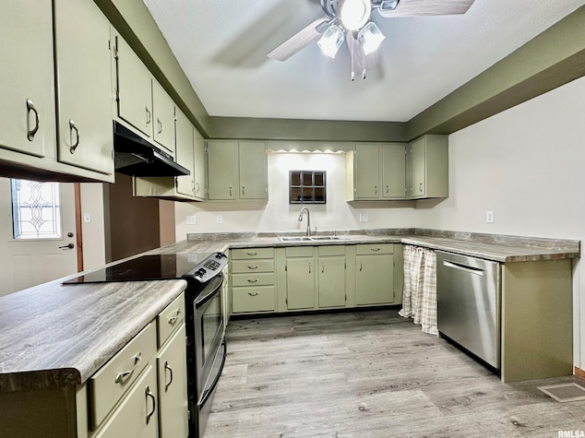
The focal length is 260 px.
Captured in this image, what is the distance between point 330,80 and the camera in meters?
2.32

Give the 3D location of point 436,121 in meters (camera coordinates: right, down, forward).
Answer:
(1.57, -1.06, 2.86)

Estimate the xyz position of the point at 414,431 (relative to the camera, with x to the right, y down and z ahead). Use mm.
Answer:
(680, 1182, 1467)

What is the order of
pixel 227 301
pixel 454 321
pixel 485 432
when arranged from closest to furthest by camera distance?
pixel 485 432, pixel 454 321, pixel 227 301

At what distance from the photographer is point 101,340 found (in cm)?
71

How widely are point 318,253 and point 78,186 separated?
125 inches

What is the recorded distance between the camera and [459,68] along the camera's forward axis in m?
2.18

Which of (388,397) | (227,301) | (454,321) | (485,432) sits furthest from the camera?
(227,301)

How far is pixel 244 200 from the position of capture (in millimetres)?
3309

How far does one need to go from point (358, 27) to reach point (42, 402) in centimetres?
186

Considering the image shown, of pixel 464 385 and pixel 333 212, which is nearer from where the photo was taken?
pixel 464 385

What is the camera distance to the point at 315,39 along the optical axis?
62.6 inches

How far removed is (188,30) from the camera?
1678 mm

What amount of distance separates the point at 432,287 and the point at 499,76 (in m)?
1.90

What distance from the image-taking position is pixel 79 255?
11.1ft

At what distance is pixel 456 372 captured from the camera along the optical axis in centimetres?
198

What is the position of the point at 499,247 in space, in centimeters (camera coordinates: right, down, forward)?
(177, 24, 225)

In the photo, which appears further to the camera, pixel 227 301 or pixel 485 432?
pixel 227 301

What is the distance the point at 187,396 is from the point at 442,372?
70.6 inches

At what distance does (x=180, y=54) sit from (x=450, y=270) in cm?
280

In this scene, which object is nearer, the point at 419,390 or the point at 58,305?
the point at 58,305

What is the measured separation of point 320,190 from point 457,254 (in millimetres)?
1834

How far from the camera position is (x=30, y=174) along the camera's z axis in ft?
3.60
